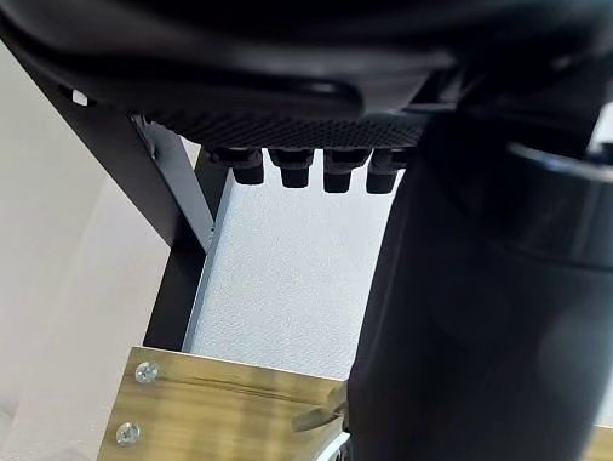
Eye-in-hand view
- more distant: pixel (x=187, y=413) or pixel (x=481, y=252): pixel (x=187, y=413)
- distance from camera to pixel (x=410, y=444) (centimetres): 4.8
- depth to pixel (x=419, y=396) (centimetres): 4.9
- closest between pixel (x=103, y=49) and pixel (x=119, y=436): pixel (x=103, y=49)
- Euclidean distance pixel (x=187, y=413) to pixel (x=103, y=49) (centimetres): 16.0
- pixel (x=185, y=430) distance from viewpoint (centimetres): 16.4
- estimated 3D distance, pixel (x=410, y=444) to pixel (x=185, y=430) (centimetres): 14.7
